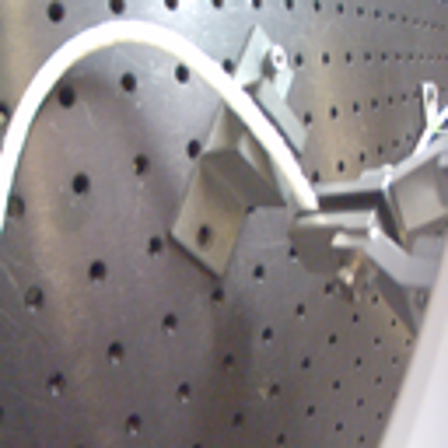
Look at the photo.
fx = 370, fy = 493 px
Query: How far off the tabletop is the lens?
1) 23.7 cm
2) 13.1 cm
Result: 2
